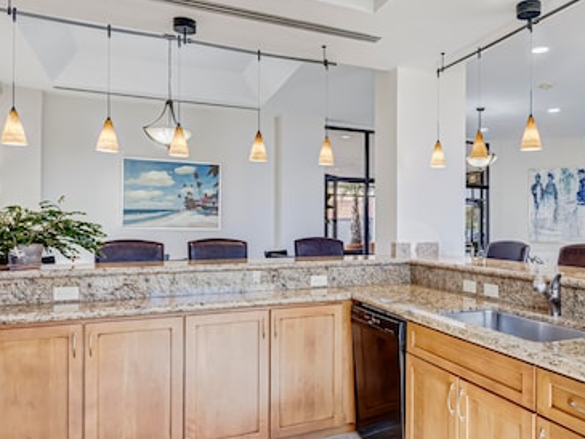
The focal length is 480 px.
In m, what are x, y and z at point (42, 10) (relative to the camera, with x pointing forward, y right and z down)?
(3.54, -1.61, -1.38)

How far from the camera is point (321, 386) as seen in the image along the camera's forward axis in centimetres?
290

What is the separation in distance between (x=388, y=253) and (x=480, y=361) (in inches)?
98.7

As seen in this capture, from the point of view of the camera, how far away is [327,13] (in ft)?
10.7

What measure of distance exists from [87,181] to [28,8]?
363cm

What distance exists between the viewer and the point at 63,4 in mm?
3404

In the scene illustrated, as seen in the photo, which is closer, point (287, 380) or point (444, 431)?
point (444, 431)

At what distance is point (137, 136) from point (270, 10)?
4.31m

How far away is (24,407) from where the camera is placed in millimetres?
2484

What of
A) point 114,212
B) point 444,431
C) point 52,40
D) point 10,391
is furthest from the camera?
point 114,212

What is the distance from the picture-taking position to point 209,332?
8.90 ft

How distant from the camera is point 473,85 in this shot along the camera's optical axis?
5.40 m

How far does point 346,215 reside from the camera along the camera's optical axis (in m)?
7.90

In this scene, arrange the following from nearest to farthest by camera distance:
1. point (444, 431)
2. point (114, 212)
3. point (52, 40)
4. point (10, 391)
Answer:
1. point (444, 431)
2. point (10, 391)
3. point (52, 40)
4. point (114, 212)

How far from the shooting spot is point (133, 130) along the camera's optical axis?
711 cm

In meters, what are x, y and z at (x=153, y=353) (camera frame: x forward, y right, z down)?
(2.63, -0.70, 0.69)

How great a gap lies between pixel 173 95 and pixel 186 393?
507 centimetres

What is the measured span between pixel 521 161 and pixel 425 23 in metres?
6.47

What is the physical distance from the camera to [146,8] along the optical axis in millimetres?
3375

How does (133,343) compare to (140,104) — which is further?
(140,104)

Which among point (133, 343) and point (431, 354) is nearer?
point (431, 354)

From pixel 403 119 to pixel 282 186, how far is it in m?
3.20

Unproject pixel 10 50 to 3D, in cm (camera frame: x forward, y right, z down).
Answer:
(531, -271, -166)
